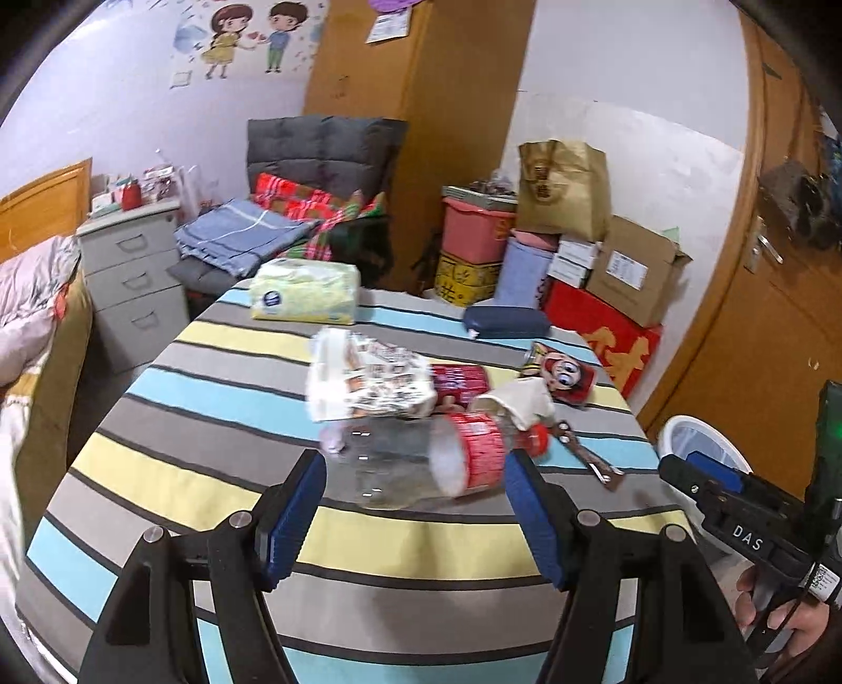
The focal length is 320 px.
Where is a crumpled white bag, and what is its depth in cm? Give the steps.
Pixel: (369, 379)
Endpoints: (307, 378), (431, 369)
Size in pixels = √((431 − 307)² + (378 − 369)²) = 124 px
Actual size ≈ 8.5 cm
Depth = focal length × actual size / size in pixels = 320 × 8.5 / 124 = 21.9 cm
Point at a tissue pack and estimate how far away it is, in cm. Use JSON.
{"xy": [306, 295], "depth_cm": 35.7}
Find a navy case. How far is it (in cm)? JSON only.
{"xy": [505, 321], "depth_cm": 43.7}
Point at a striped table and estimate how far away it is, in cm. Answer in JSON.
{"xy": [400, 547], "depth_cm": 18.4}
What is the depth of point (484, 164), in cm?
105.8
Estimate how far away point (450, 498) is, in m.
0.223
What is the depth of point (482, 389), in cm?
26.9
